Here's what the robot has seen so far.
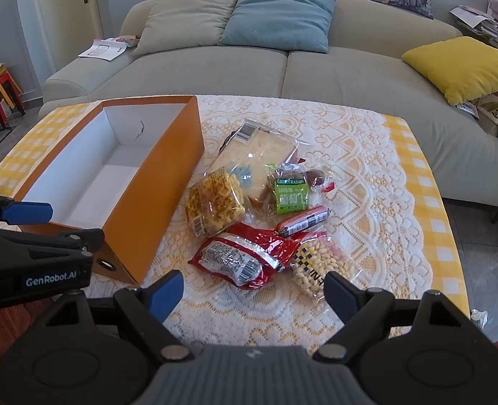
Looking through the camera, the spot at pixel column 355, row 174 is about 452 mm away.
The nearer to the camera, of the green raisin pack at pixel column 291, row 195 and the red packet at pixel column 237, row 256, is the red packet.
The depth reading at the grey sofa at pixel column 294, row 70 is 805 mm.
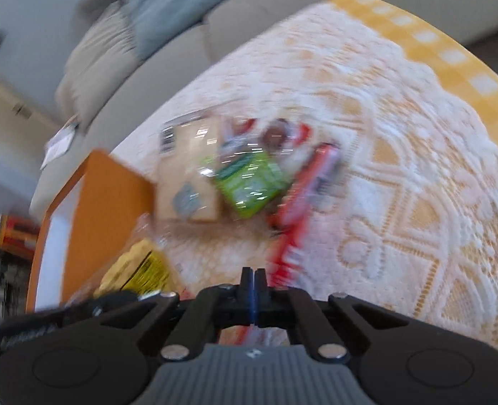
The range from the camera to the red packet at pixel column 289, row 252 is 221 mm.
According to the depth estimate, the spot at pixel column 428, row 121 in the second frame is 196 mm from the camera.
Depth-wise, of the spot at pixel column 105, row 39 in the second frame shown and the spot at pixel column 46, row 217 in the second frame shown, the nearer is the spot at pixel column 46, row 217 in the second frame shown.
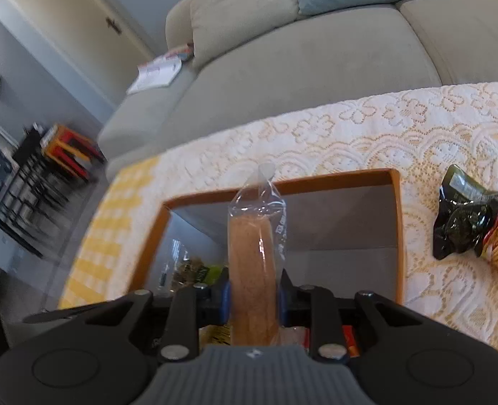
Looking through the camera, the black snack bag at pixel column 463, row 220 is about 179 mm away.
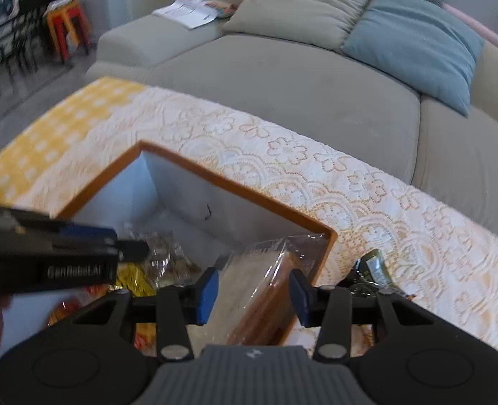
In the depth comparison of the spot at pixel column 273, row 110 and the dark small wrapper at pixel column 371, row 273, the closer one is the dark small wrapper at pixel column 371, row 273.
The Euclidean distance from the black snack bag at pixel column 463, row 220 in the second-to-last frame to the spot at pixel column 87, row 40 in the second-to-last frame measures 2894 mm.
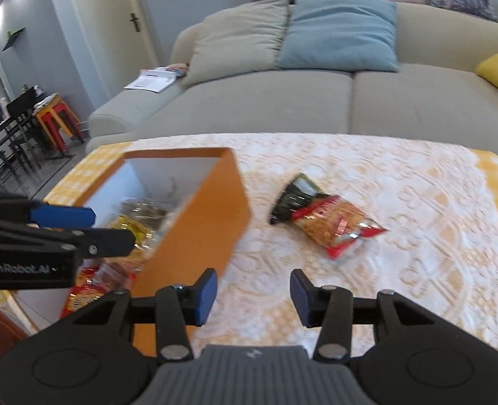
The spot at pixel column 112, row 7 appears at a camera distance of 1988 mm.
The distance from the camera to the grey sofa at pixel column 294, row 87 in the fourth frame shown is 567 mm.
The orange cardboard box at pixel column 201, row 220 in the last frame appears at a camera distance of 277 mm.
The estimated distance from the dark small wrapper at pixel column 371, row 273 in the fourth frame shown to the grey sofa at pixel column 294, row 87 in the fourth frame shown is 449 mm.
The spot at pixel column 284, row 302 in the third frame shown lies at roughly 94 mm from the camera.
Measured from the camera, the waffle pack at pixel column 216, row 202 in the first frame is 357 mm away.
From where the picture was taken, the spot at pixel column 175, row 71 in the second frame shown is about 628 mm away.
